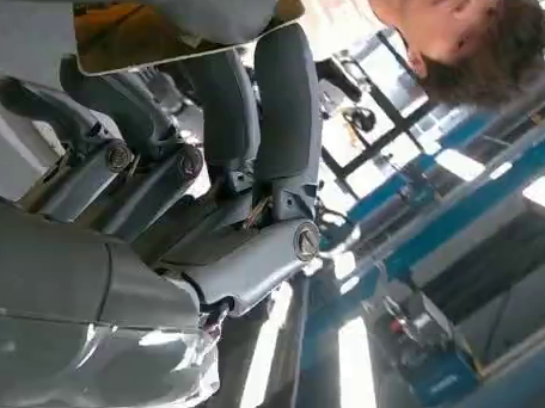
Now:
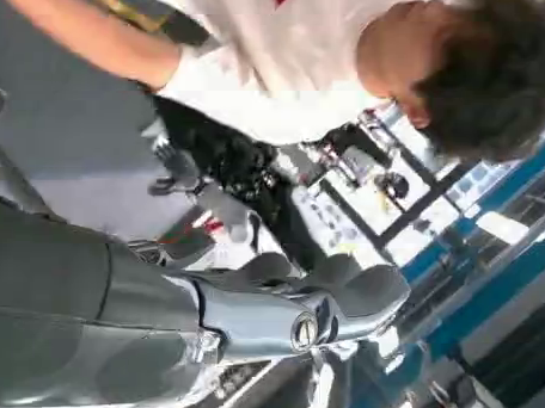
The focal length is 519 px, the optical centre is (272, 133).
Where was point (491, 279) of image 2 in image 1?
[446, 211]
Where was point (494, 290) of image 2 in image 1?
[446, 221]
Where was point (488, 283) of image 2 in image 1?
[442, 214]
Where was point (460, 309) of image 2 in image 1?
[414, 237]
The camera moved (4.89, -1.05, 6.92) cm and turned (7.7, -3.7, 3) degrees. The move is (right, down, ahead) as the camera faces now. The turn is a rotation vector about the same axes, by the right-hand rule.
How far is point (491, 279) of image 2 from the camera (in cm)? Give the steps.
Match in image 1: (446, 211)
Lens distortion: small
Without the rotation = (446, 211) rotated by (-7.7, 3.7, -3) degrees = (496, 276)
Parallax in x = 496 - 491 = 5 px, too small to triangulate
Depth ≈ 363.8 cm
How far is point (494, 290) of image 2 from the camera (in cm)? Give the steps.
Match in image 1: (446, 221)
Lens distortion: small
Without the rotation = (446, 221) rotated by (-7.7, 3.7, -3) degrees = (497, 287)
Parallax in x = 497 - 494 = 3 px, too small to triangulate
Depth ≈ 365.2 cm
